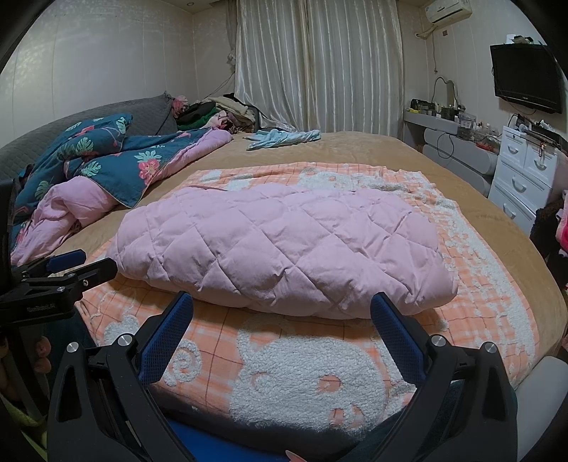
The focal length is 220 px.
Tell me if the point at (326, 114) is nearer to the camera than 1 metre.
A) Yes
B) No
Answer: B
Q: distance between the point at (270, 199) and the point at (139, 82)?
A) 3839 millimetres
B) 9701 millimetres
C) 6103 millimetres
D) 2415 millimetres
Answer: D
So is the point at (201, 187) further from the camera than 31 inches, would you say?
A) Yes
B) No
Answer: B
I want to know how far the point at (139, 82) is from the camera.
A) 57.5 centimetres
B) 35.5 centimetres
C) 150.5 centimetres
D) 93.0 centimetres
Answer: C
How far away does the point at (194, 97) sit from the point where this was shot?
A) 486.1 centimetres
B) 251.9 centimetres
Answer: B
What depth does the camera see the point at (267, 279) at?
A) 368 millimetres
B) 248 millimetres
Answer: B
